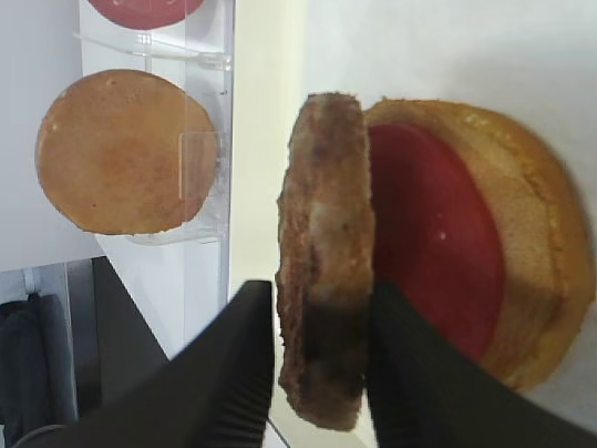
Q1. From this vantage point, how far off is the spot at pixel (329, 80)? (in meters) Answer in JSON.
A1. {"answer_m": 0.217}

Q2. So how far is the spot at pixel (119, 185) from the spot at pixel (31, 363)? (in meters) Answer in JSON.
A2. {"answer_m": 1.127}

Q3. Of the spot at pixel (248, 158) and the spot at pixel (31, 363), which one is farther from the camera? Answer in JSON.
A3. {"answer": "spot at pixel (31, 363)"}

